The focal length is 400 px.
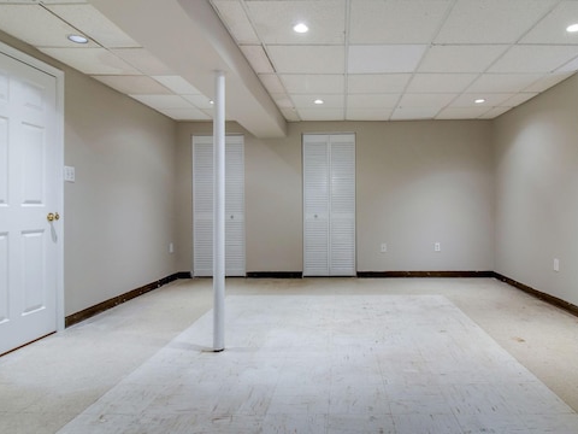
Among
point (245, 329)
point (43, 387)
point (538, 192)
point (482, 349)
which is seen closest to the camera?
point (43, 387)

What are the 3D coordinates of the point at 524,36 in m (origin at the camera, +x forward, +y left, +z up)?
(2.95, -1.74, 1.33)

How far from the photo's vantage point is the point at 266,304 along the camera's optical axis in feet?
14.4

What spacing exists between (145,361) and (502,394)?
2.23 m

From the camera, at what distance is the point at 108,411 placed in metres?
2.09

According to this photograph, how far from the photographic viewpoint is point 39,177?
10.6ft

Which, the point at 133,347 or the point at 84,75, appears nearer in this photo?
the point at 133,347

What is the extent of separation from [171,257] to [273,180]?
6.12ft

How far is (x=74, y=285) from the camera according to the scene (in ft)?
12.0

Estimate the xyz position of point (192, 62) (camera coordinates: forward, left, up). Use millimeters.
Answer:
(2923, 695, 1113)

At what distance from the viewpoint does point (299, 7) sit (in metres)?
2.56

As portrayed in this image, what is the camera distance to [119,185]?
441cm

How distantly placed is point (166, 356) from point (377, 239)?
12.6ft

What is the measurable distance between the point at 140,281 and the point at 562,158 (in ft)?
15.8

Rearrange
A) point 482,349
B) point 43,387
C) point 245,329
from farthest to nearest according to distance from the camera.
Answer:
point 245,329 → point 482,349 → point 43,387

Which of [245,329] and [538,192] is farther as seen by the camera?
[538,192]

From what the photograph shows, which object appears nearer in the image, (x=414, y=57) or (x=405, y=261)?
(x=414, y=57)

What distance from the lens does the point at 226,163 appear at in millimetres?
6061

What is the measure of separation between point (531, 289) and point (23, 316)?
509cm

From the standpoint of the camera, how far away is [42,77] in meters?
3.25

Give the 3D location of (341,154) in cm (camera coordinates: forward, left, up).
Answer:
(599, -78, 92)

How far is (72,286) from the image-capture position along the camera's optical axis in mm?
3628

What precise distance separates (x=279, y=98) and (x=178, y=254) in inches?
112
